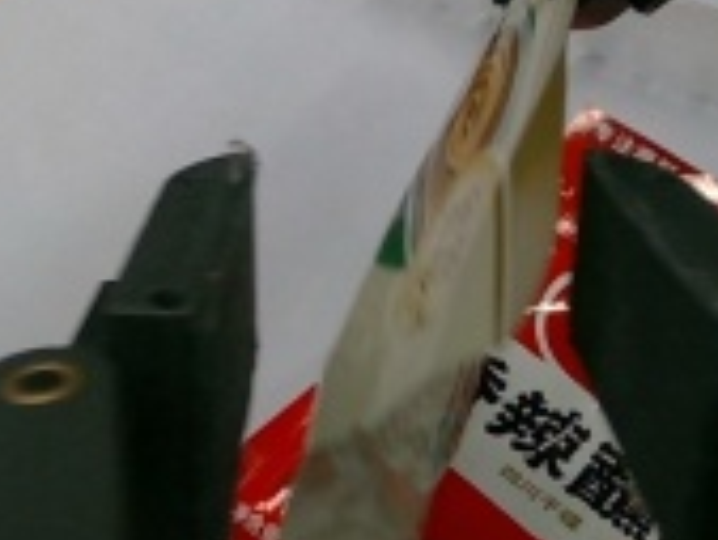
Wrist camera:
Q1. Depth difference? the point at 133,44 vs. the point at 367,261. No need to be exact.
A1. ~0.08 meters

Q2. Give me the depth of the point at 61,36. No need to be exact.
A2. ~0.42 meters

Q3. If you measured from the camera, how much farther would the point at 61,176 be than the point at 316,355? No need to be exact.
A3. ~0.05 meters

